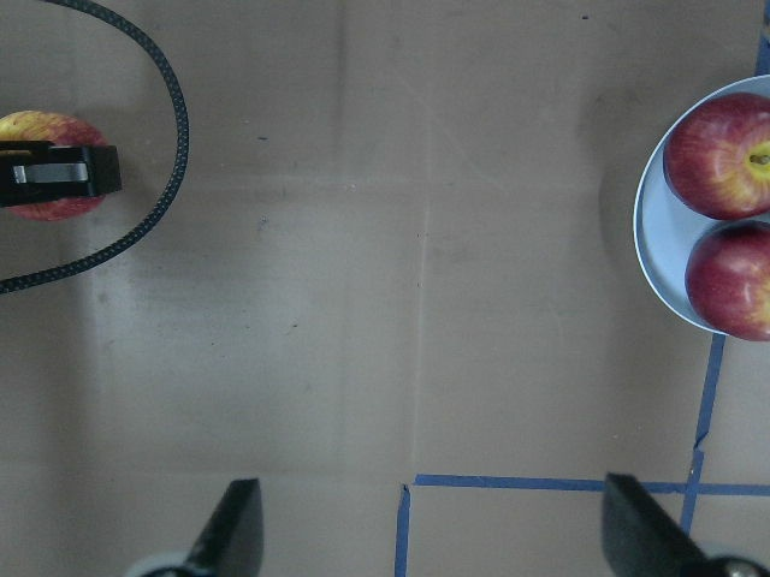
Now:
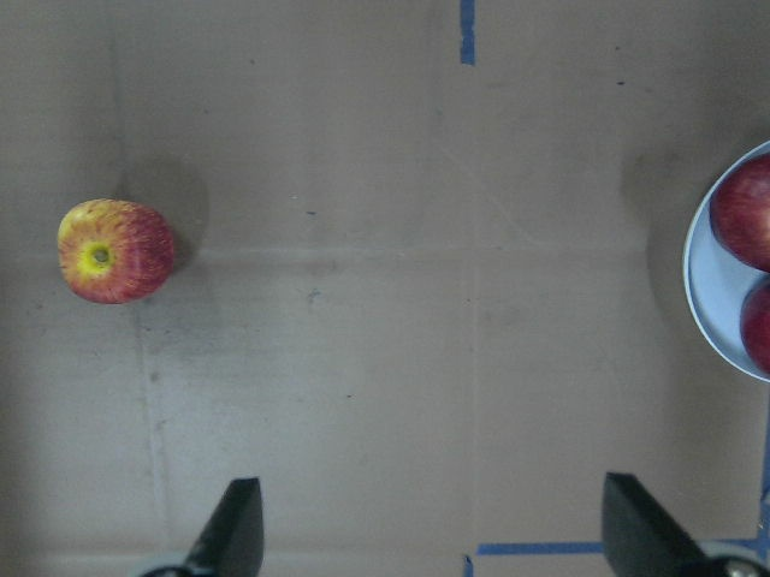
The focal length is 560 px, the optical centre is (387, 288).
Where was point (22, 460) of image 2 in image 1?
out of view
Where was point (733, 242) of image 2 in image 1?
[681, 186]
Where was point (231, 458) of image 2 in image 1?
[178, 381]
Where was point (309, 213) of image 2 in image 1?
[260, 138]
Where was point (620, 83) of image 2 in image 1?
[583, 17]
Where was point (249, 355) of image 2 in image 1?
[197, 280]
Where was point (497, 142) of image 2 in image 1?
[454, 73]
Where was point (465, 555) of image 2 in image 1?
[402, 484]
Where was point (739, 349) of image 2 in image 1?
[682, 297]
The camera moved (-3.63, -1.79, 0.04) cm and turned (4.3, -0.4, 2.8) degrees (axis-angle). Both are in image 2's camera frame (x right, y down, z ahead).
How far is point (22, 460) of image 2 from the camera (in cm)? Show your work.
Match in image 1: out of view, so can't triangulate
Depth by eye ≈ 43.6 cm
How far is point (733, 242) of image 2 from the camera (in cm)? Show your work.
Match in image 1: (681, 186)
Lens distortion: small
Corrected for the turn = (681, 186) rotated by (-4.3, 0.4, -2.8) degrees = (678, 214)
Parallax in x = 678 − 733 = -55 px
Pixels from centre = 678 − 387 = 291 px
Depth = (focal length × move right − pixels from centre × move ahead) ÷ parallax = (560 × (-3.63) − 291 × 0.04) ÷ (-55) = (-2032.8 − 11.64) ÷ (-55) = -2044.44 ÷ (-55) = 37.2 cm
